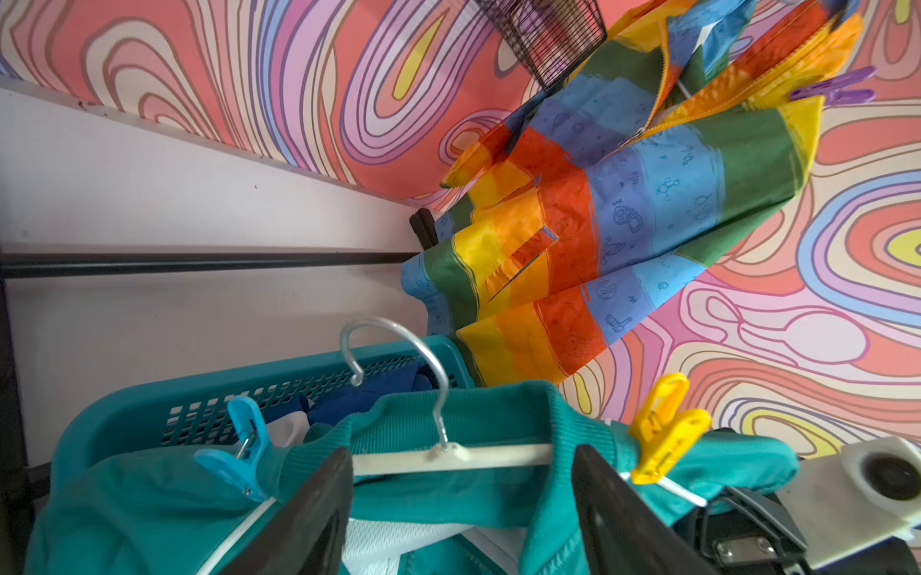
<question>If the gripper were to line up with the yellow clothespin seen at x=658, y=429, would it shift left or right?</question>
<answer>right</answer>
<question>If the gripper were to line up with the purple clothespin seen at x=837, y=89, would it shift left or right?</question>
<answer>right</answer>
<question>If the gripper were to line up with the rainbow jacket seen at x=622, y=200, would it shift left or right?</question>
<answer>right</answer>
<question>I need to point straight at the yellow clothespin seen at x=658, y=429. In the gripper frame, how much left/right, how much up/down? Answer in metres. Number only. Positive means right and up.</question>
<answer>(0.080, -0.021)</answer>
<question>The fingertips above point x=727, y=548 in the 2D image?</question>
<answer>yes</answer>
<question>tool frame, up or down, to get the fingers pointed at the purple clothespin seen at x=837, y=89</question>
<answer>up</answer>
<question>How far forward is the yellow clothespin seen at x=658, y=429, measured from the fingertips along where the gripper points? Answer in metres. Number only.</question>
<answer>0.030</answer>
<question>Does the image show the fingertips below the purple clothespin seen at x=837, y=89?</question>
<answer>yes</answer>
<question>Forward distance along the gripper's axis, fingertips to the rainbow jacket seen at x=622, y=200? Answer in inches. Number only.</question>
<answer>10.7</answer>
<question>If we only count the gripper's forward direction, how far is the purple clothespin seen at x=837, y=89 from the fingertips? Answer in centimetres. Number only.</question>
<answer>24.6</answer>
